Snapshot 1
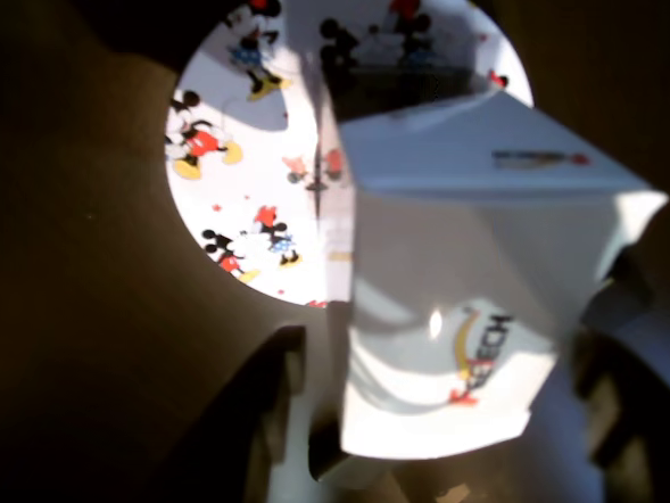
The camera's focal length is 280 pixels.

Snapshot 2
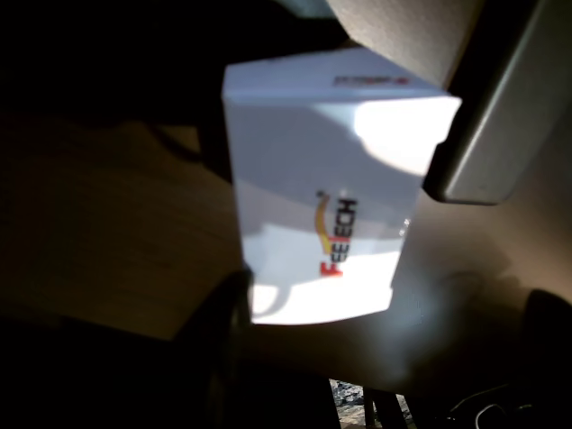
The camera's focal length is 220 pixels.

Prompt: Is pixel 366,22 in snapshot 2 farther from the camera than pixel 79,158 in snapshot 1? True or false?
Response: false

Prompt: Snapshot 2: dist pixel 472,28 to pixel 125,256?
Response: around 0.206 m

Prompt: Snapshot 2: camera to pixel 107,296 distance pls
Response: around 0.149 m

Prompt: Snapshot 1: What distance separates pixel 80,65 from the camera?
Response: around 0.107 m

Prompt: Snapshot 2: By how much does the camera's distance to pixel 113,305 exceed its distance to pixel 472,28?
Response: around 0.064 m

